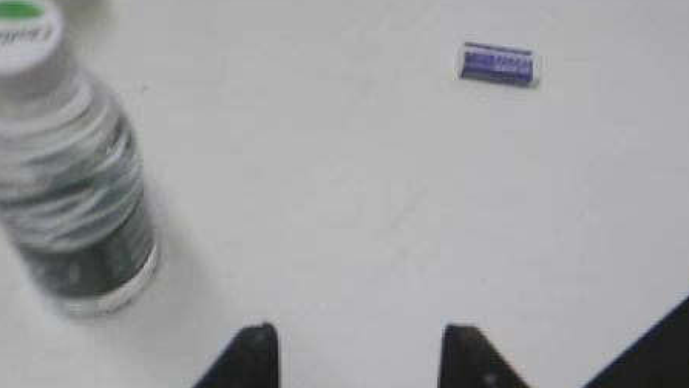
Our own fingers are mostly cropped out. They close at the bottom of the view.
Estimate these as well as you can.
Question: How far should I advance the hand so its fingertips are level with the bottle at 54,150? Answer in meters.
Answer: 0.132 m along the approach axis.

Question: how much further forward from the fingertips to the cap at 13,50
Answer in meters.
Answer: 0.126 m ahead.

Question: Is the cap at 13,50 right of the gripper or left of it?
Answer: I'm going with left.

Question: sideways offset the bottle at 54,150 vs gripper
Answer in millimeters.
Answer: That's 97 mm to the left.

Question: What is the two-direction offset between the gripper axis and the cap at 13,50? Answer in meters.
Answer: Move the gripper 0.102 m to the left and 0.025 m up.

